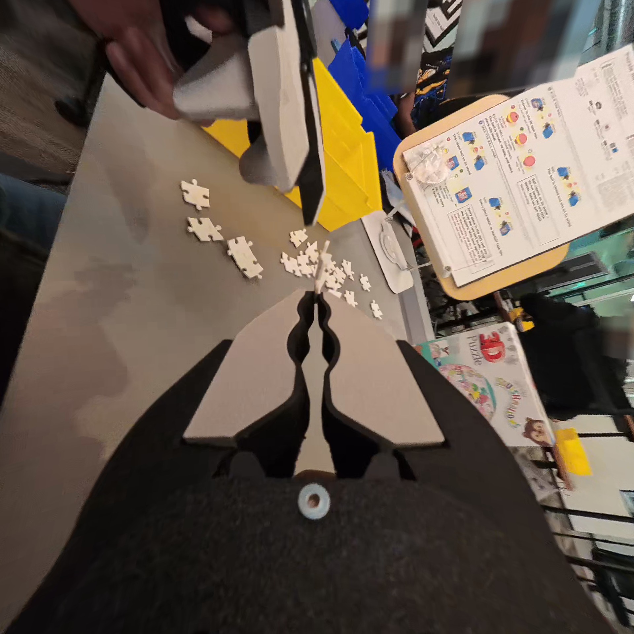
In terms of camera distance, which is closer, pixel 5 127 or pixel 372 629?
pixel 372 629

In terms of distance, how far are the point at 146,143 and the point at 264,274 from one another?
0.582ft

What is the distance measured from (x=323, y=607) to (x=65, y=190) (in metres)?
1.168

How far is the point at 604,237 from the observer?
466.2 centimetres

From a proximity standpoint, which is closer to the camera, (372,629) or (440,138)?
(372,629)

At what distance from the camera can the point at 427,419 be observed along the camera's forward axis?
68 mm

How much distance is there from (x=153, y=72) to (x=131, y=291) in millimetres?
151

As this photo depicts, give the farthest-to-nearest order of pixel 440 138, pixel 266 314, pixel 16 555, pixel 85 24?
pixel 440 138 → pixel 85 24 → pixel 16 555 → pixel 266 314

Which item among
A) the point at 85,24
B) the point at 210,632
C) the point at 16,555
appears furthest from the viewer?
the point at 85,24

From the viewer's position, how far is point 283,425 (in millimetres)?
68

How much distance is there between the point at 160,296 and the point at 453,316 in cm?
351.0

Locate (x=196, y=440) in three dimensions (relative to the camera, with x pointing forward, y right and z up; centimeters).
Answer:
(6.3, -2.8, -2.9)

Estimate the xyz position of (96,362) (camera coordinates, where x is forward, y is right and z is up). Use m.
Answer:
(0.192, -0.159, -0.033)

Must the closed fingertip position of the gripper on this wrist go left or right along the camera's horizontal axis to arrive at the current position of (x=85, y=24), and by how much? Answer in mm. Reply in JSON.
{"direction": "left", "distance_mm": 145}

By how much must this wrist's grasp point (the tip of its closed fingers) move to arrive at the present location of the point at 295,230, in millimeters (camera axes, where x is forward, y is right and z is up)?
(273, -34, 125)

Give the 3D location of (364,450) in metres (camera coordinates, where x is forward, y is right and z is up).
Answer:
(0.067, 0.012, -0.034)

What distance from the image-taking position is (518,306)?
91.40 inches

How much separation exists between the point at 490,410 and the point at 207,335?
1.500ft

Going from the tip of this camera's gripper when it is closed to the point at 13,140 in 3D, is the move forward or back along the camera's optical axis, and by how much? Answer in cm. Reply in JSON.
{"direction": "forward", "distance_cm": 63.9}

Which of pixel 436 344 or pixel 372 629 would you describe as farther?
pixel 436 344

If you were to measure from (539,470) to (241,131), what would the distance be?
2716 millimetres

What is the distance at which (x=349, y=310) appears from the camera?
11.1cm

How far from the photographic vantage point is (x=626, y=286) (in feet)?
15.581

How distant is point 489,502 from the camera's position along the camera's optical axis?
53 millimetres

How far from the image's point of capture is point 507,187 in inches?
19.72

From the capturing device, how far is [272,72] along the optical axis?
10.6 cm

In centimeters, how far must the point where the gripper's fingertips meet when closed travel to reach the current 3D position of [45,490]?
19.6
